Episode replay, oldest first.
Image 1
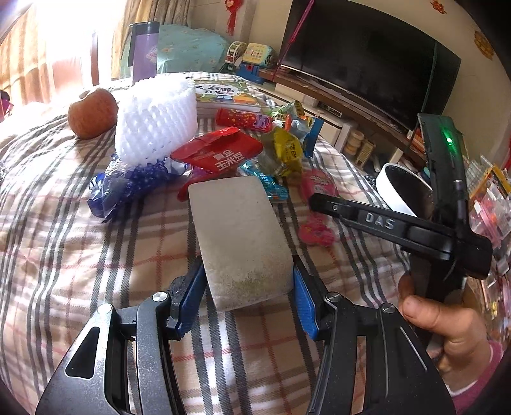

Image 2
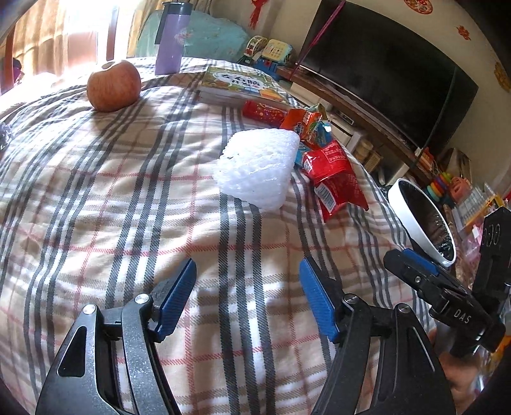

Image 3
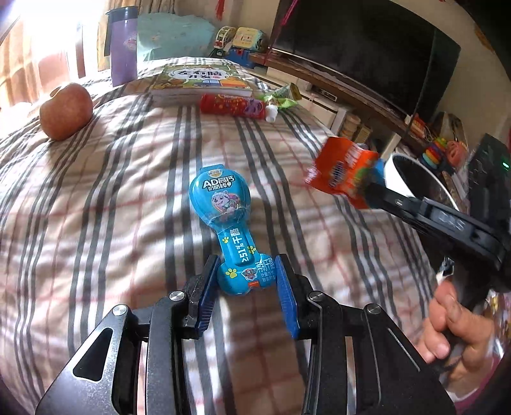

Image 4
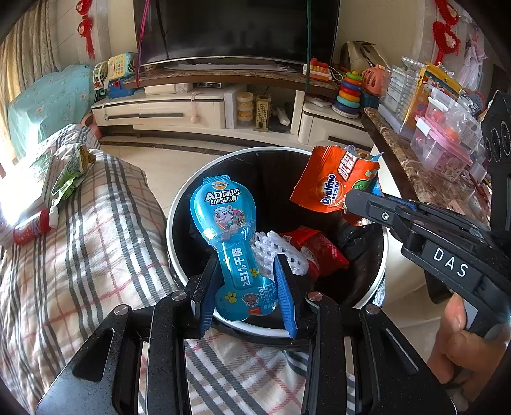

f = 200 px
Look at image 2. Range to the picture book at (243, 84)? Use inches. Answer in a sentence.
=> In camera coordinates, the picture book at (243, 84) has a depth of 13 inches.
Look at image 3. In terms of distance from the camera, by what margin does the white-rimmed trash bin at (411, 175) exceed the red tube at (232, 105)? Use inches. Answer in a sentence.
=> The white-rimmed trash bin at (411, 175) is farther from the camera than the red tube at (232, 105) by 2 inches.
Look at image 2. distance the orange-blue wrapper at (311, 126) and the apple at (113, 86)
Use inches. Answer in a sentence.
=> As the crow flies, the orange-blue wrapper at (311, 126) to the apple at (113, 86) is 12 inches.
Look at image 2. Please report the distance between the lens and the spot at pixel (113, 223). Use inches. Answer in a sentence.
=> The spot at pixel (113, 223) has a depth from the camera of 5 inches.
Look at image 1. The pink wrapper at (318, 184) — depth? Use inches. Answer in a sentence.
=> Seen from the camera, the pink wrapper at (318, 184) lies at a depth of 8 inches.
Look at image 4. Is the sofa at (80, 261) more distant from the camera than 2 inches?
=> Yes
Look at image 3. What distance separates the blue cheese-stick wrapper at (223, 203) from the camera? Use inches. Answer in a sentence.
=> The blue cheese-stick wrapper at (223, 203) appears at a camera distance of 5 inches.
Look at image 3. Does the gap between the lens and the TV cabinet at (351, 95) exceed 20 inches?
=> Yes
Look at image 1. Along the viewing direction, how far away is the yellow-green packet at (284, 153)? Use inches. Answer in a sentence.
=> From the lens, the yellow-green packet at (284, 153) is about 7 inches away.
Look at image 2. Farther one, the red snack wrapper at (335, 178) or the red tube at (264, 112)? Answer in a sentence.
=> As for the red snack wrapper at (335, 178) and the red tube at (264, 112), the farther away is the red tube.
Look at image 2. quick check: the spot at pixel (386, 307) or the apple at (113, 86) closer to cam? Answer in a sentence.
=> Measured from the camera, the closer of the spot at pixel (386, 307) and the apple at (113, 86) is the spot at pixel (386, 307).
